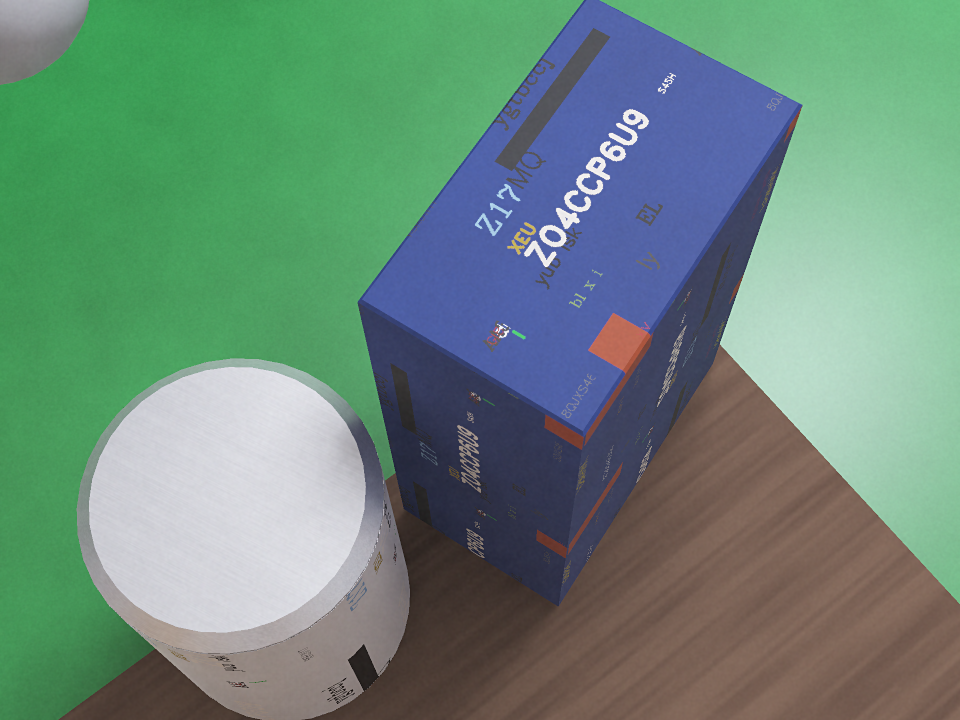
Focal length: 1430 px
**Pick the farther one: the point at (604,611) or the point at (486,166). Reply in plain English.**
The point at (604,611) is the more distant one.

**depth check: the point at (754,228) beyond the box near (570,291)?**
Yes

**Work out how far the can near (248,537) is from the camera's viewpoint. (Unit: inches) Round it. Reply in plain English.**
The camera is 13 inches from the can near (248,537).

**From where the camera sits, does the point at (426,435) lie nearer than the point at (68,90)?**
Yes

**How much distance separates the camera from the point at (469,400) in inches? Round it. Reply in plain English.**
13 inches or so.

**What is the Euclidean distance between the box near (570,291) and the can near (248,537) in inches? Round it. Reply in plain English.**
Straight line: 4 inches.

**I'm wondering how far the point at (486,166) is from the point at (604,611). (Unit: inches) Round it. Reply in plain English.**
The distance is about 7 inches.

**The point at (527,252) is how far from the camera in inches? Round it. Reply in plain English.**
12 inches.

